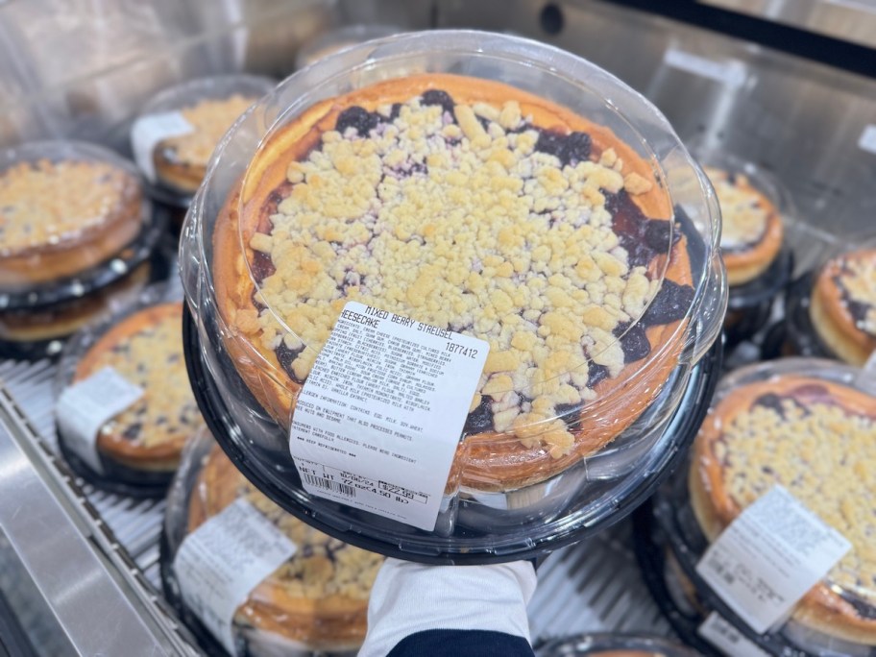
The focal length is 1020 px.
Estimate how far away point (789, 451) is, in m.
0.728
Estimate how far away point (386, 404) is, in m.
0.475
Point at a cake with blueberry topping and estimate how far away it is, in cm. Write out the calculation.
Position in the image: (462, 258)
Edges: (235, 189), (681, 331)
Size in pixels = √((681 − 235)² + (331 − 189)²) = 468 px
Real size ≈ 24.6 cm
Distance from the camera = focal length × real size ÷ size in pixels = 1020 × 24.6 ÷ 468 = 53.6 cm
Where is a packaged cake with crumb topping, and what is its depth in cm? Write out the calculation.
Position in the image: (454, 289)
Edges: (185, 285), (723, 289)
Size in pixels = √((723 − 185)² + (289 − 285)²) = 538 px
Real size ≈ 28.3 cm
Distance from the camera = focal length × real size ÷ size in pixels = 1020 × 28.3 ÷ 538 = 53.7 cm
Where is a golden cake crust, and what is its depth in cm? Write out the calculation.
Position in the image: (478, 448)
Edges: (229, 198), (670, 367)
Size in pixels = √((670 − 229)² + (367 − 198)²) = 472 px
Real size ≈ 24.7 cm
Distance from the camera = focal length × real size ÷ size in pixels = 1020 × 24.7 ÷ 472 = 53.4 cm
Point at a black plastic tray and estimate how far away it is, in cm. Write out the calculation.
Position in the image: (547, 545)
Edges: (217, 441), (674, 468)
Size in pixels = √((674 − 217)² + (468 − 441)²) = 458 px
Real size ≈ 25.3 cm
Distance from the camera = focal length × real size ÷ size in pixels = 1020 × 25.3 ÷ 458 = 56.3 cm
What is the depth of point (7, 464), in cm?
61.7
